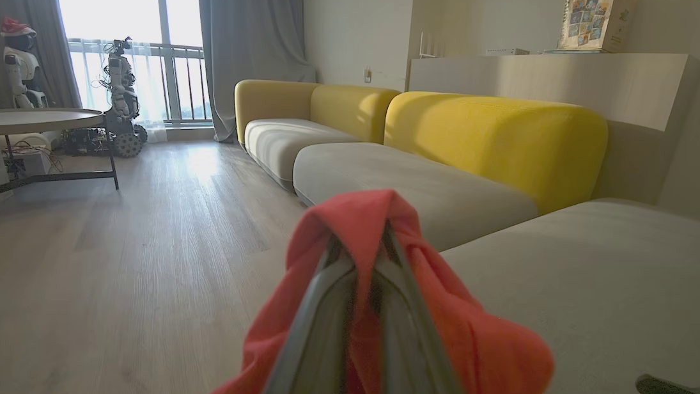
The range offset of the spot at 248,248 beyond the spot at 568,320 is 0.91 meters.
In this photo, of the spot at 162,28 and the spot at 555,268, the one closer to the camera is the spot at 555,268.
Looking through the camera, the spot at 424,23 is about 2.06 meters away.
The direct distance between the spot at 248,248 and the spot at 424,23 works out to 1.82 meters.
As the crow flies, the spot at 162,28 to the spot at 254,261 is 3.12 meters.
